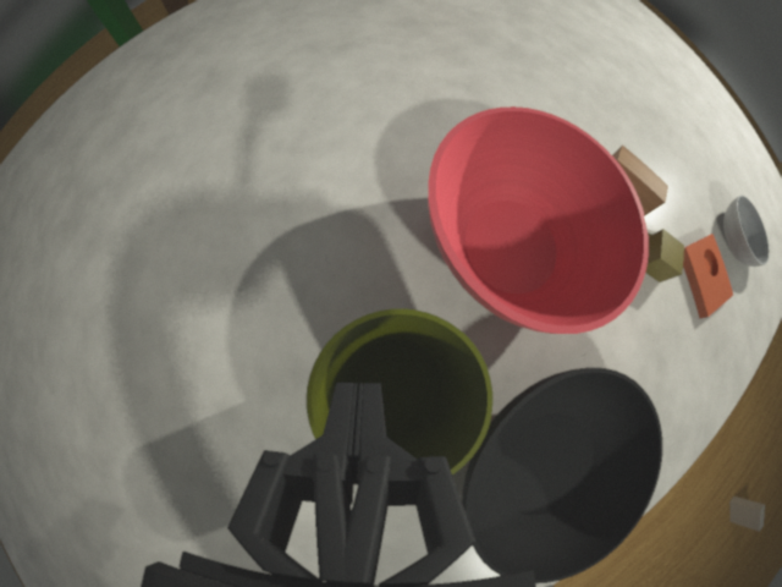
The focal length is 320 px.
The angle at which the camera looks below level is 78 degrees.
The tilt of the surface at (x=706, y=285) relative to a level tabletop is 1 degree.
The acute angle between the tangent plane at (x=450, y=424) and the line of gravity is 2 degrees.
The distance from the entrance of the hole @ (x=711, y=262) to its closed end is 0.9 cm.
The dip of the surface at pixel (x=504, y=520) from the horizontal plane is 34 degrees.
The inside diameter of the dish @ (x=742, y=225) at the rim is 10.1 cm.
